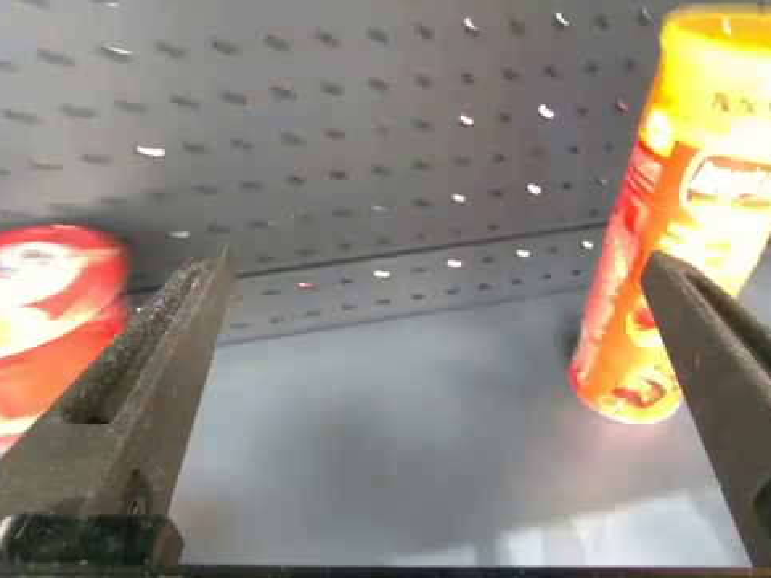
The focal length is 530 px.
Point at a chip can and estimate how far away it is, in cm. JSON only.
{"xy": [702, 209], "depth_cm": 22.5}
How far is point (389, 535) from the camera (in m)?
0.26
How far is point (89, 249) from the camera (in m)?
0.28
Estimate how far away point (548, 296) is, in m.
0.39
